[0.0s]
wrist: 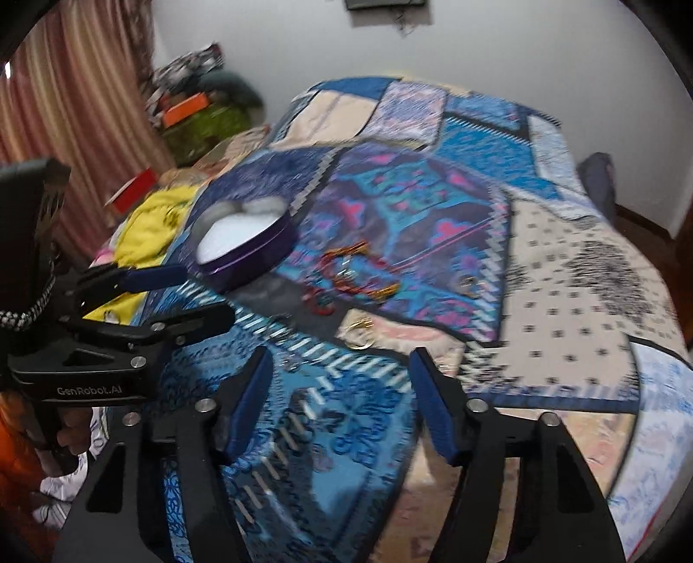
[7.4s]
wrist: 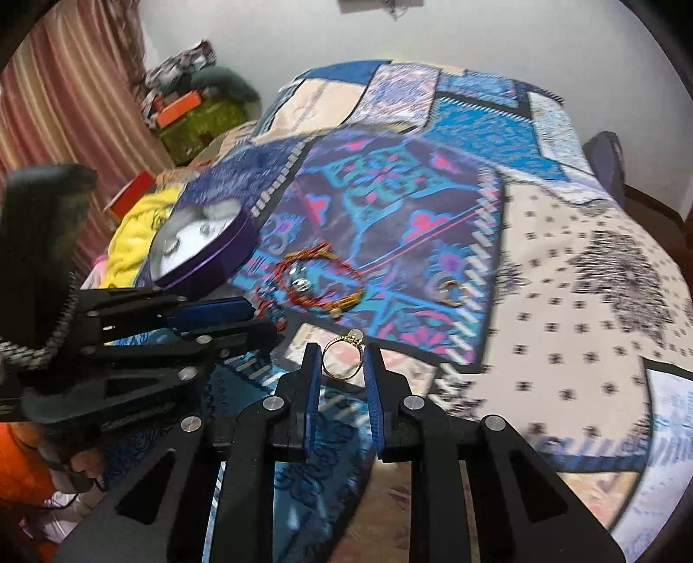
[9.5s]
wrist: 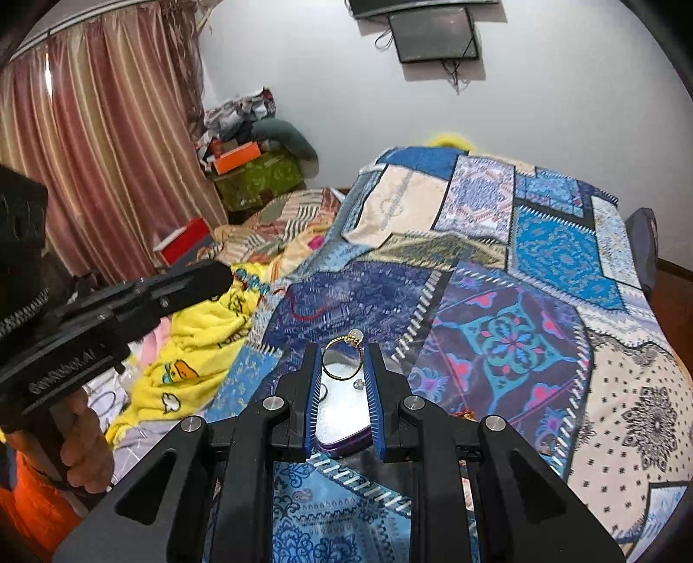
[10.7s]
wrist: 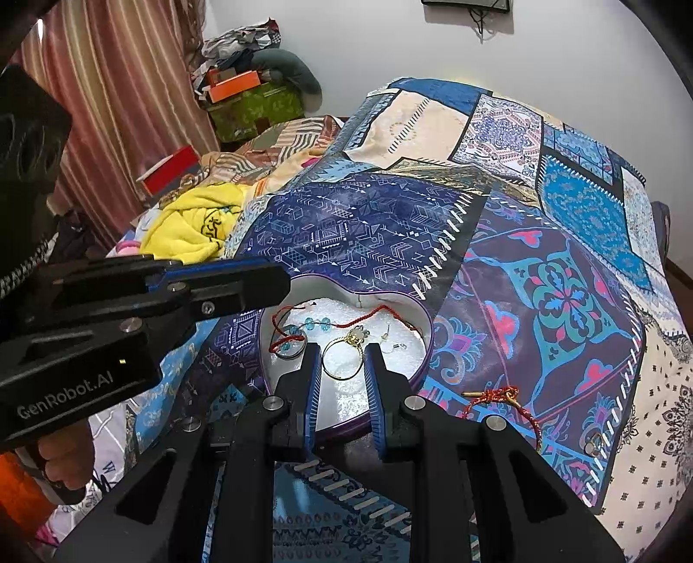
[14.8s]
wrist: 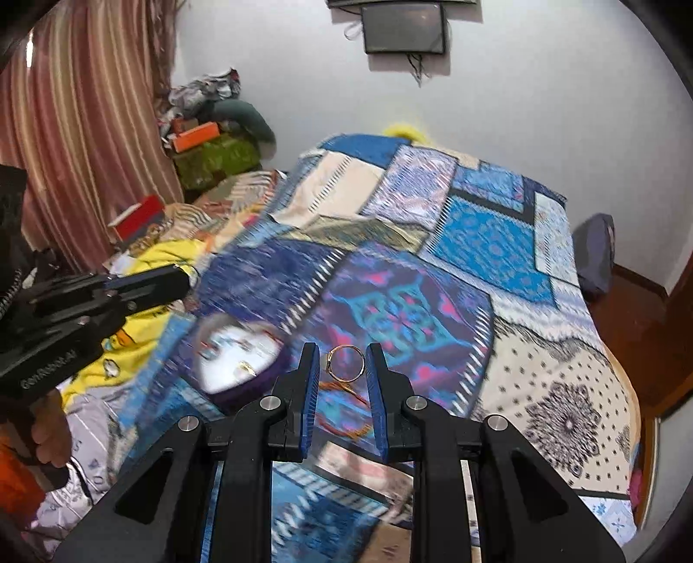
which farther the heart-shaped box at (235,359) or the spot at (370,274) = The spot at (370,274).
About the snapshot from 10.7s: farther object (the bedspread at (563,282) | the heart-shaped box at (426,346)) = The bedspread.
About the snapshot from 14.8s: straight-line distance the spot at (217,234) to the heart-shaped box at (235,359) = 0.44 m.
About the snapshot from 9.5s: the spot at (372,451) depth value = 0.20 m.
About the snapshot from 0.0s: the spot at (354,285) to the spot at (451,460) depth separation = 0.15 m.
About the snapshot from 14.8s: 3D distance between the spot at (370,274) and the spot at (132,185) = 1.86 m.
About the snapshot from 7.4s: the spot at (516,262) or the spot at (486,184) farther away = The spot at (486,184).
